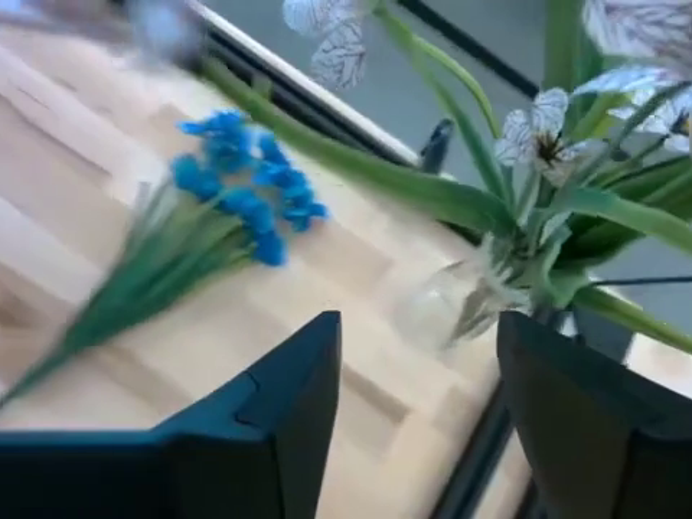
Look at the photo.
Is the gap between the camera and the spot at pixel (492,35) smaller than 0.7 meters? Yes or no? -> no
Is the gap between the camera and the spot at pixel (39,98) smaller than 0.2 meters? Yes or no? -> no
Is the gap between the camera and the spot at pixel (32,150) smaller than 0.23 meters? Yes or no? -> no
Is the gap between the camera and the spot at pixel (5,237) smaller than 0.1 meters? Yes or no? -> no
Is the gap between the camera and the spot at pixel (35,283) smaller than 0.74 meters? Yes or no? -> yes
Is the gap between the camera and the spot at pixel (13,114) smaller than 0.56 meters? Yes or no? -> yes
